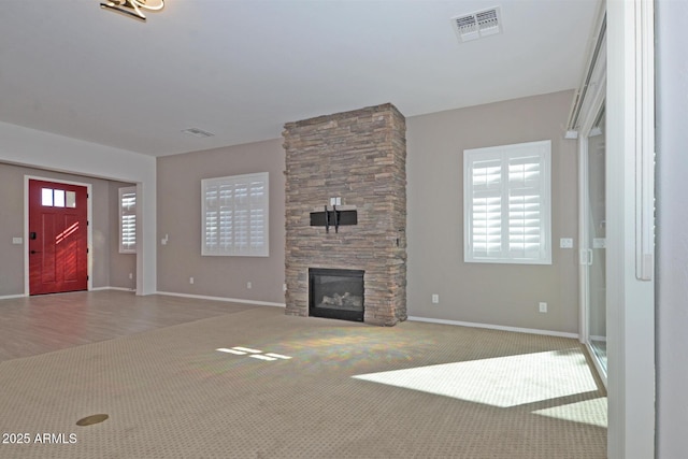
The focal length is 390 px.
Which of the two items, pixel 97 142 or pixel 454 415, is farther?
pixel 97 142

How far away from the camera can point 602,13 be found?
229 centimetres

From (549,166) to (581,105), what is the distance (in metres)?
1.08

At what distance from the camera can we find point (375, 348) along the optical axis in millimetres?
4172

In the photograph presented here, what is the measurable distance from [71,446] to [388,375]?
224 centimetres

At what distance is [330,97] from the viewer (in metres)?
5.05

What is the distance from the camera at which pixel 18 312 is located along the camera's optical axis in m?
6.17

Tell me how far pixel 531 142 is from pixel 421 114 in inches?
60.4

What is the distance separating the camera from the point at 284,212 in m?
6.82

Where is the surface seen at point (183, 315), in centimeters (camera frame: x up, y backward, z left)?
(-133, -603, 248)

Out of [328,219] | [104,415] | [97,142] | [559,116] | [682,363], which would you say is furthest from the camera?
[97,142]

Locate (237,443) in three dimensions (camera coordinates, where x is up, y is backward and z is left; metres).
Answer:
(-1.23, -2.25, 0.61)

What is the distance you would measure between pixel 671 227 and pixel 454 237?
4155mm

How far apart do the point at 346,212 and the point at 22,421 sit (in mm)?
4021

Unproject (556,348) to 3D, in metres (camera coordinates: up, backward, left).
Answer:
(-1.28, -4.19, -2.27)

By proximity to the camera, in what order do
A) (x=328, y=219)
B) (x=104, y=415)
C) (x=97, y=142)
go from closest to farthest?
(x=104, y=415) < (x=328, y=219) < (x=97, y=142)

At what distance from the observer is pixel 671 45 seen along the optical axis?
1.23 m

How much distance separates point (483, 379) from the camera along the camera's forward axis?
326cm

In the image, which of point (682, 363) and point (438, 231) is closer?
point (682, 363)

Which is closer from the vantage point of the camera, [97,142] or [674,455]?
[674,455]

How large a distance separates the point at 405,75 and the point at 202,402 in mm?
3770

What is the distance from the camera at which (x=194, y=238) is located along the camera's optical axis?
7.92 m

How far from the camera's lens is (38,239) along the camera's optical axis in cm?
812
